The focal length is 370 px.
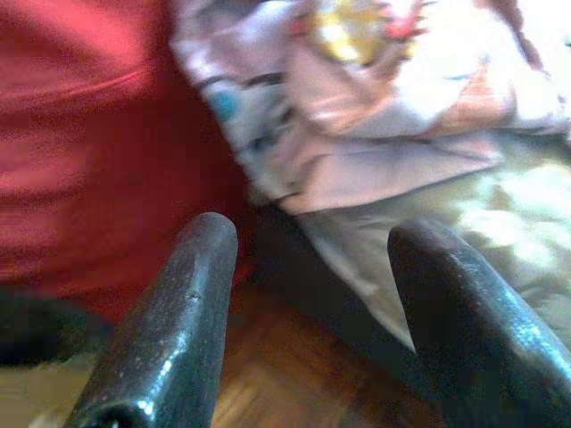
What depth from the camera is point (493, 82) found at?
0.889 feet

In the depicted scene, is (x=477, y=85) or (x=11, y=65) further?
(x=477, y=85)

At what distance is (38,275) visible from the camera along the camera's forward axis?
0.364m

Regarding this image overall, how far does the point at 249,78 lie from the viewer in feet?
1.009

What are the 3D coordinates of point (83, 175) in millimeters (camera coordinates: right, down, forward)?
(-192, -36, 338)

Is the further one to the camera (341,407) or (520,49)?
(341,407)

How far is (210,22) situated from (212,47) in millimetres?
25

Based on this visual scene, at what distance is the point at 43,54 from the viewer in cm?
23.9

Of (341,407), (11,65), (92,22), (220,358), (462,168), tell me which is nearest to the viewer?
(220,358)

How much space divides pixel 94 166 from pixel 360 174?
0.249 meters

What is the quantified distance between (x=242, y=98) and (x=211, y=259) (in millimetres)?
256

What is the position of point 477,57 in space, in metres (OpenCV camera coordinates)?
(0.147, -0.119, 0.271)

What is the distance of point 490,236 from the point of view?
0.975 ft

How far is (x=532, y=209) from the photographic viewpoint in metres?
0.292

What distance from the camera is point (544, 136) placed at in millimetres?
310

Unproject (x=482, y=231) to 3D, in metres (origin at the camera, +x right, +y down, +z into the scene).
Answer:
(0.165, 0.015, 0.299)

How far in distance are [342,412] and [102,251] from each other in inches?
17.03

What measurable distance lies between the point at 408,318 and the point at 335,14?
0.838 ft

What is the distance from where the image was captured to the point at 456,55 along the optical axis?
0.849 ft

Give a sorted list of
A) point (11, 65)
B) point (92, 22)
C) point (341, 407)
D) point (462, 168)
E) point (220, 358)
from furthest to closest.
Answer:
point (341, 407)
point (462, 168)
point (92, 22)
point (11, 65)
point (220, 358)

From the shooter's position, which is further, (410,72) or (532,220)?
(532,220)

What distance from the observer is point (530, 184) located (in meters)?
0.298

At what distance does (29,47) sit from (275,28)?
0.590ft
